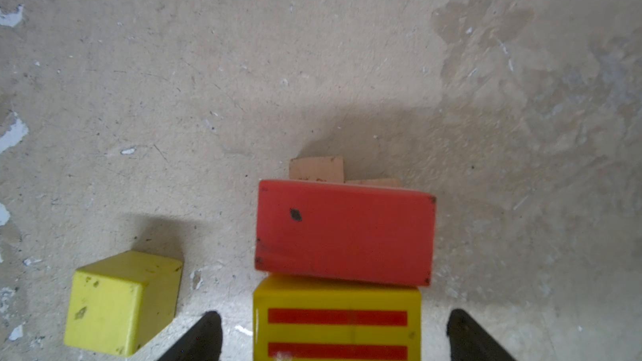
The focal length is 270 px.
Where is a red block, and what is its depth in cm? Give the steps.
Position in the image: (332, 231)
Edges: (257, 225), (433, 239)
Apparent span = √((433 - 257)² + (239 - 225)²) = 177 px
Real span ≈ 5.9 cm
Depth = focal length · real span / apparent span = 270 · 5.9 / 177 = 9.0 cm
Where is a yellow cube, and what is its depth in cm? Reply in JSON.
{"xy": [123, 299], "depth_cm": 11.0}
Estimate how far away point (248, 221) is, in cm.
13.6
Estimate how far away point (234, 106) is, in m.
0.136
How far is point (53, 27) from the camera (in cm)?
13.9
